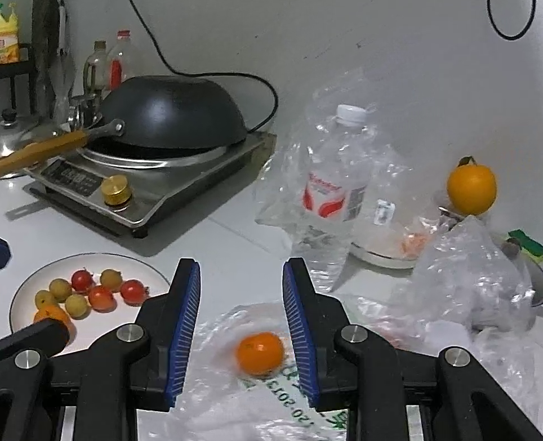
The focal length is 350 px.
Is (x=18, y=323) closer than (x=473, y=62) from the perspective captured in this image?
Yes

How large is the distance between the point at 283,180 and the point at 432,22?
0.424 m

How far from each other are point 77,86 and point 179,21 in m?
0.483

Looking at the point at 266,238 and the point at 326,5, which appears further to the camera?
the point at 326,5

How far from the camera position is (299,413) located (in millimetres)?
279

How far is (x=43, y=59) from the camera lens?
881 mm

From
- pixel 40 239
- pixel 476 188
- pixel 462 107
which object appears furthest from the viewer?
pixel 462 107

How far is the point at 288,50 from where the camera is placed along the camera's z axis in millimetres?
666

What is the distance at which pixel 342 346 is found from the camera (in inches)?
3.16

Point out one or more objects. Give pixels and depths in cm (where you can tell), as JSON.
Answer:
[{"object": "white plate", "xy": [139, 266], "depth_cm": 37.8}, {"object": "tangerine", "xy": [52, 313]}]

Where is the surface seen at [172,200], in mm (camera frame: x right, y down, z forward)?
(-143, -28, 486)

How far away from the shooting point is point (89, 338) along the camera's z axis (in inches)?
11.79

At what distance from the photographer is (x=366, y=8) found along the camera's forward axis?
1.851ft

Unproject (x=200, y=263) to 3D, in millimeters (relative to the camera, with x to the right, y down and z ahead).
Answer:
(-93, 58, 452)

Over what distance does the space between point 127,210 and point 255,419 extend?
28.8 centimetres

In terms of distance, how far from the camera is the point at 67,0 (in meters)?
0.839

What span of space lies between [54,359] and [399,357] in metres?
0.085

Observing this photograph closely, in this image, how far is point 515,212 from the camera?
23.37 inches
